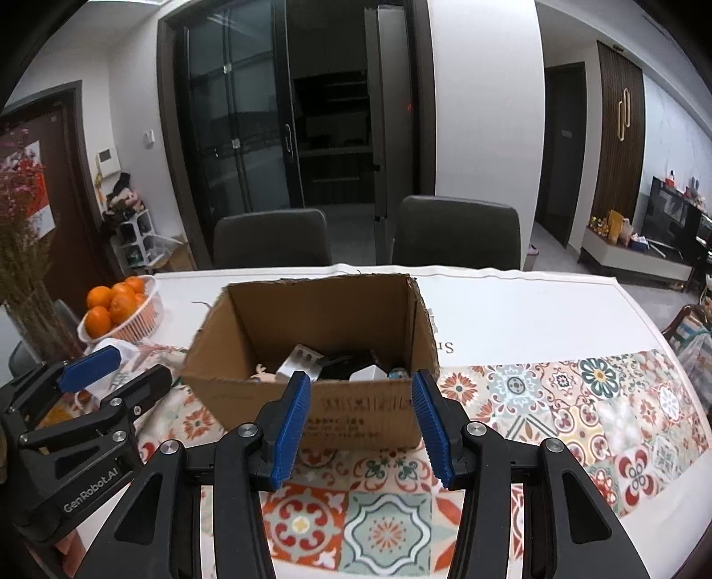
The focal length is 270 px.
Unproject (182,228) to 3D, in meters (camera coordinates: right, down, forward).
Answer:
(-1.188, -0.524, 1.499)

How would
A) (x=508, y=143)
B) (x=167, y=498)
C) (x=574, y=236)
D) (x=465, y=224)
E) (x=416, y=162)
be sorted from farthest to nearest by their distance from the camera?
(x=574, y=236) → (x=416, y=162) → (x=508, y=143) → (x=465, y=224) → (x=167, y=498)

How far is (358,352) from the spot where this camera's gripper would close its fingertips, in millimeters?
235

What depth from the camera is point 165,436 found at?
0.969 feet

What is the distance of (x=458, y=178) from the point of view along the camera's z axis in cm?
119.6

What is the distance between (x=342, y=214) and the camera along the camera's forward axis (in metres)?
3.020

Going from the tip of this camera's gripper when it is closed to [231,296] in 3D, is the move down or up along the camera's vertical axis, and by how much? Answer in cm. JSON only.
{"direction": "up", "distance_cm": 5.0}

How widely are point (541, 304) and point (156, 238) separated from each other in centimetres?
202.6

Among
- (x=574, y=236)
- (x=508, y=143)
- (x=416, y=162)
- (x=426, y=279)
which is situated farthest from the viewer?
(x=574, y=236)

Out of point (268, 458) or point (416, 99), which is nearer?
point (268, 458)

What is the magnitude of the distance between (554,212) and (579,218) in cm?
57.7

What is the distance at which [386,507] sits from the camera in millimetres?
234

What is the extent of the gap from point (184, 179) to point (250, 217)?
1.172m

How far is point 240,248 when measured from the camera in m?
0.715

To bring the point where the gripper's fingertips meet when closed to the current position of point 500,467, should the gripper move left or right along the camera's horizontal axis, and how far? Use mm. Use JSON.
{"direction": "right", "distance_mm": 35}

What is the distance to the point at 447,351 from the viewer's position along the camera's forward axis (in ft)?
1.344

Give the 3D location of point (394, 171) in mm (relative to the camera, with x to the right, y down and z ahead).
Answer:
(196, -774, 1426)

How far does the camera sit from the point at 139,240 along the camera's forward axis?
4.453 feet

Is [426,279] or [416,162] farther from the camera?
[416,162]

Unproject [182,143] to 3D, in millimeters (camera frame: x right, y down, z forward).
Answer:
(-1122, -1031, 1229)

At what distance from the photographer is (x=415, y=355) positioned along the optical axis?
30.3 centimetres

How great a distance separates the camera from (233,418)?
247 mm

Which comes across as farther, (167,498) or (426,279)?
(426,279)

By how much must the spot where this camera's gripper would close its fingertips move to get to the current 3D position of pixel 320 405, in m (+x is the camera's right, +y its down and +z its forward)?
(-0.034, 0.046, 0.088)

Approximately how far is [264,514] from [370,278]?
0.979 ft

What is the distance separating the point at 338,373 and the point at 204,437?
213mm

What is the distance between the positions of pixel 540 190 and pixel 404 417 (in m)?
3.731
